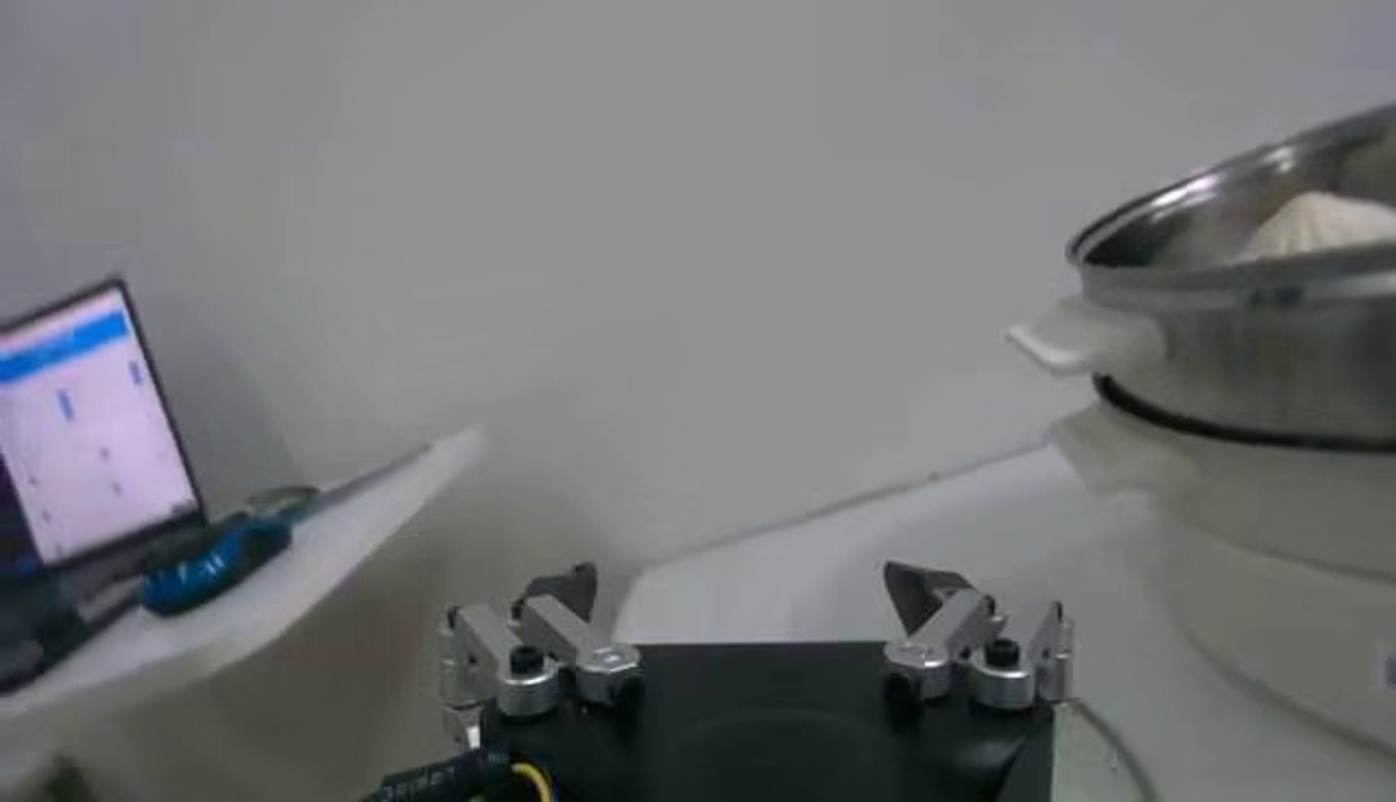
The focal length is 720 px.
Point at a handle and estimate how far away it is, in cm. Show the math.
Location: (1087, 338)
Edge pixels: (1009, 341), (1159, 328)
Size in pixels = √((1159 - 1009)² + (341 - 328)²) = 151 px
Actual size ≈ 7.2 cm
Distance from the camera = focal length · actual size / size in pixels = 720 · 7.2 / 151 = 34.3 cm
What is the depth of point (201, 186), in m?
0.67
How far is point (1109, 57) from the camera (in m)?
0.58
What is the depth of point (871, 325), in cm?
65.6
